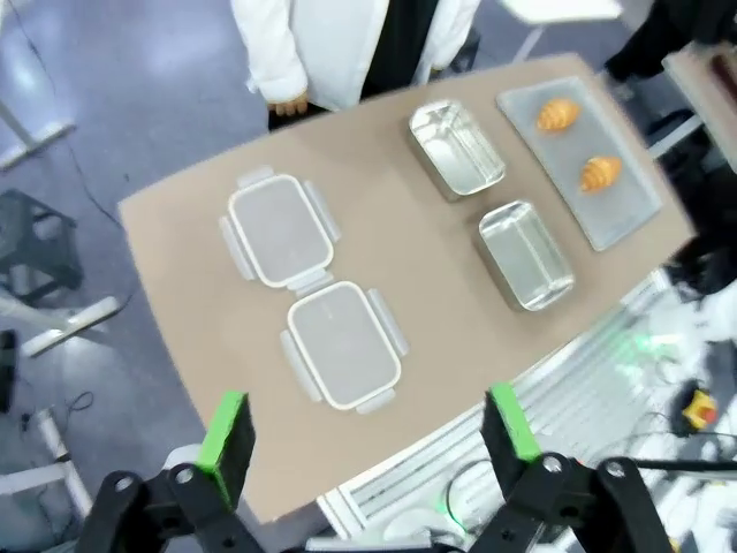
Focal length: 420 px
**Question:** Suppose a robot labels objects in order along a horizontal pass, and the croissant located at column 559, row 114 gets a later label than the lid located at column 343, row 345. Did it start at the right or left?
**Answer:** Left

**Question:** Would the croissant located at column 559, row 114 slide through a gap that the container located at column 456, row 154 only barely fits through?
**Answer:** Yes

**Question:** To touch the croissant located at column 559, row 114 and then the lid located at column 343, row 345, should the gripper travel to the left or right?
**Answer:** Left

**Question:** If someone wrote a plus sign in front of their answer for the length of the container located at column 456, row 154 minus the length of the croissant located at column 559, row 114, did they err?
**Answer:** No

